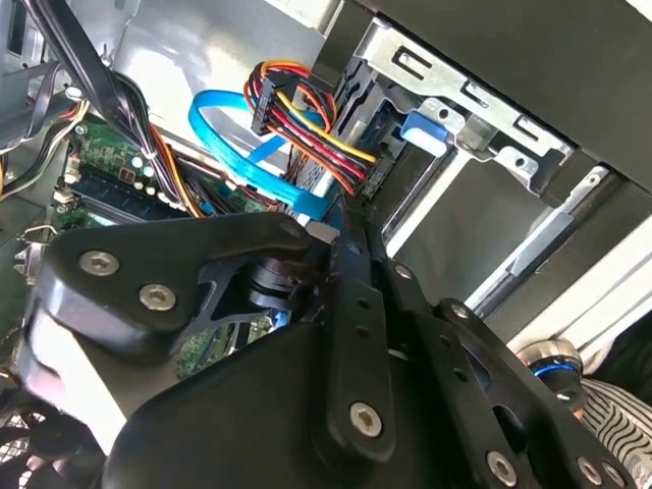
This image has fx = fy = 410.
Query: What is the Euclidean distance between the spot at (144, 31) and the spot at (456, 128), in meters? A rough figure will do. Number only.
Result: 0.23
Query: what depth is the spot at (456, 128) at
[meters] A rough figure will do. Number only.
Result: 0.14
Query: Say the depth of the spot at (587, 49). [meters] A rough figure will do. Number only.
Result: 0.12
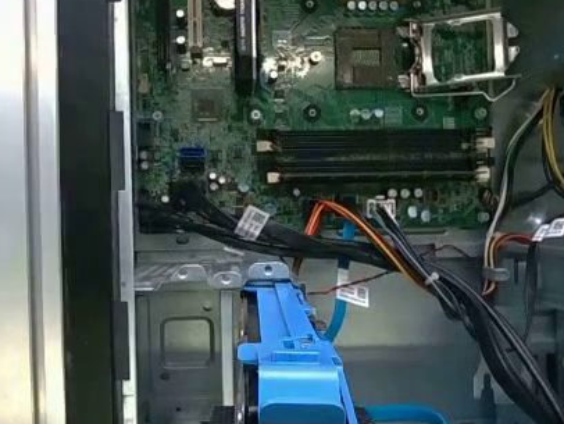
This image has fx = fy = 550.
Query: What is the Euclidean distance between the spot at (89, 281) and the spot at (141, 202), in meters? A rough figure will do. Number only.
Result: 0.15
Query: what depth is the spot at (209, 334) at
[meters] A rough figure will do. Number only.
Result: 0.39
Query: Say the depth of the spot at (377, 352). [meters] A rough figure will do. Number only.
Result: 0.40
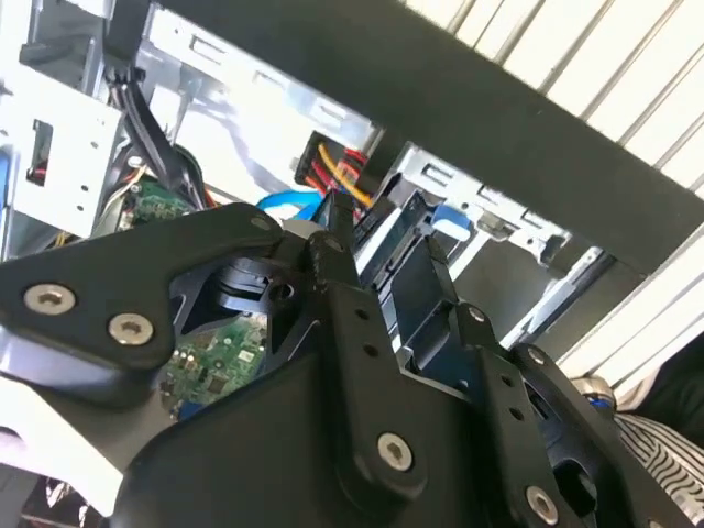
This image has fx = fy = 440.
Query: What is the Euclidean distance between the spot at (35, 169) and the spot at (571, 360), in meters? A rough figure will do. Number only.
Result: 0.47
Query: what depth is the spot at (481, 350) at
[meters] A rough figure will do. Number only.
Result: 0.10
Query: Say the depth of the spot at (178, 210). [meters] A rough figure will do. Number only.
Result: 0.34
